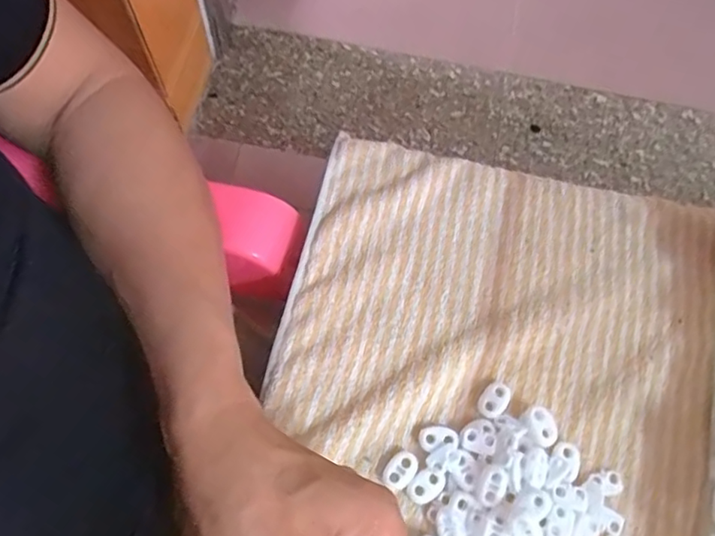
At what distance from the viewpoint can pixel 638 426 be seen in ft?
1.11

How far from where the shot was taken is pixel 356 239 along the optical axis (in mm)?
373

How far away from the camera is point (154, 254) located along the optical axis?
291 millimetres

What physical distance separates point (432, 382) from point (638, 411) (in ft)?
0.40

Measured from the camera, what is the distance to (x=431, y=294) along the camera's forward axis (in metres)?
0.36

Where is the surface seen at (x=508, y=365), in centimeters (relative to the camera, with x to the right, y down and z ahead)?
(9.1, 5.8, 34.7)

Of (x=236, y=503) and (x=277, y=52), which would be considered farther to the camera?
(x=277, y=52)

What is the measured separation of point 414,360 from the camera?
346mm

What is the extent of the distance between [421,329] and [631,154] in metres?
0.84

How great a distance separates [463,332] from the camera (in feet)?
1.16

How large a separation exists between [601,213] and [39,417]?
1.158 ft

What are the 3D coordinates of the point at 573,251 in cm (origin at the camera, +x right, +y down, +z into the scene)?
(13.9, -1.1, 37.4)

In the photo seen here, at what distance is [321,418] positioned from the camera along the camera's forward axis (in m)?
0.33

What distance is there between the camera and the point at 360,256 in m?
0.37

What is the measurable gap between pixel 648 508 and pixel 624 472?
21mm

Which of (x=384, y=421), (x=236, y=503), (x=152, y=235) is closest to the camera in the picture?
(x=236, y=503)

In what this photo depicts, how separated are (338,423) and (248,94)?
79.7 centimetres

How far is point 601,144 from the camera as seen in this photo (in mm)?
1015

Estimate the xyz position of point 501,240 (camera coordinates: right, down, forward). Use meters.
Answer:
(0.094, -0.018, 0.377)

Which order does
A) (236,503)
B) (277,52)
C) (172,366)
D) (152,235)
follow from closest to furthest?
(236,503), (172,366), (152,235), (277,52)

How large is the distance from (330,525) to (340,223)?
191 millimetres

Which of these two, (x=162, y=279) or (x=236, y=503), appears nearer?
(x=236, y=503)

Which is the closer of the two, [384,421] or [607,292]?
[384,421]
